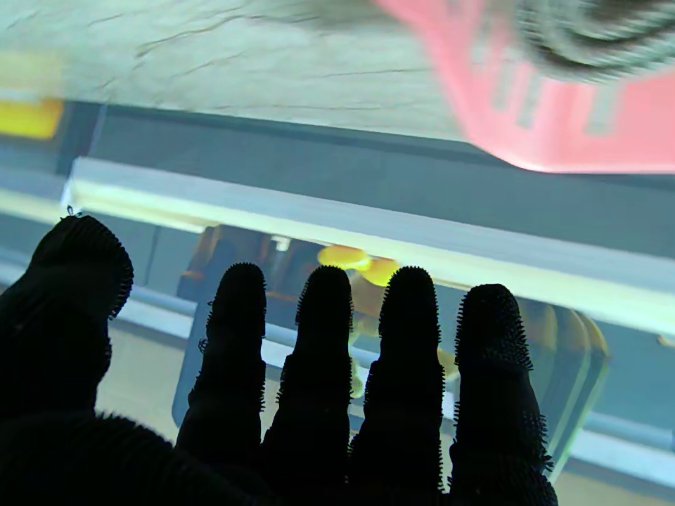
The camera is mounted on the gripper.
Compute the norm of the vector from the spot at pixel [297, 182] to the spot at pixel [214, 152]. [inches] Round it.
5

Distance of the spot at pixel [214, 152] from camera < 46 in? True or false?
true

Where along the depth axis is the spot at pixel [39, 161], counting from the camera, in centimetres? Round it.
53

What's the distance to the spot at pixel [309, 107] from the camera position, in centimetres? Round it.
40

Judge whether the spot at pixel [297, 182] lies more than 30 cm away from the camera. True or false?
true

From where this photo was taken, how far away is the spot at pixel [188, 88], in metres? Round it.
0.41

